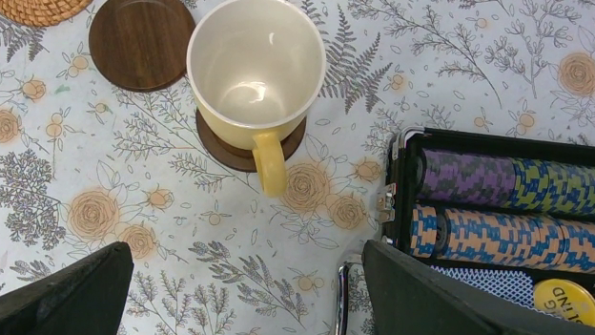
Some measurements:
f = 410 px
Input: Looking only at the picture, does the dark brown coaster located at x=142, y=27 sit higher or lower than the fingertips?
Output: The dark brown coaster located at x=142, y=27 is higher in the picture.
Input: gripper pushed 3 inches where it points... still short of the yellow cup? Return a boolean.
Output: True
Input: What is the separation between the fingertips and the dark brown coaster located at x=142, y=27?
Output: The dark brown coaster located at x=142, y=27 is 10.5 inches away.
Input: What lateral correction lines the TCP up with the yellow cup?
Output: 0.2 inches to the right to line up with the yellow cup.
